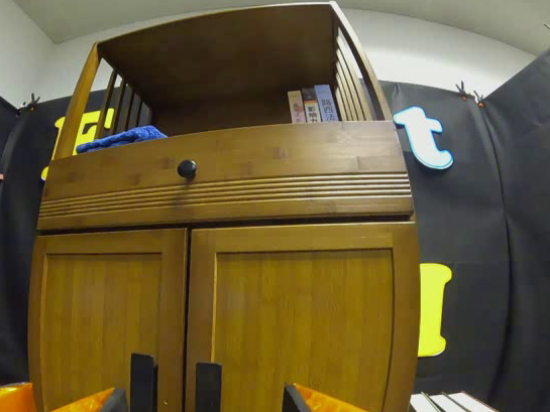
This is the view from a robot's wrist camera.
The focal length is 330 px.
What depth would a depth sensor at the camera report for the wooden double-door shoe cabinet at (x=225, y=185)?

roughly 41.7 cm

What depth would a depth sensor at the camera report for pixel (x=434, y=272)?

roughly 88.5 cm

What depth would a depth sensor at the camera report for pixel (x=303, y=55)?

roughly 77.8 cm

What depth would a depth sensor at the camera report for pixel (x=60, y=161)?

roughly 46.6 cm

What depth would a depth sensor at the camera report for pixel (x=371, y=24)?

roughly 159.8 cm

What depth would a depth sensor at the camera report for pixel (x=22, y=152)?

roughly 95.8 cm

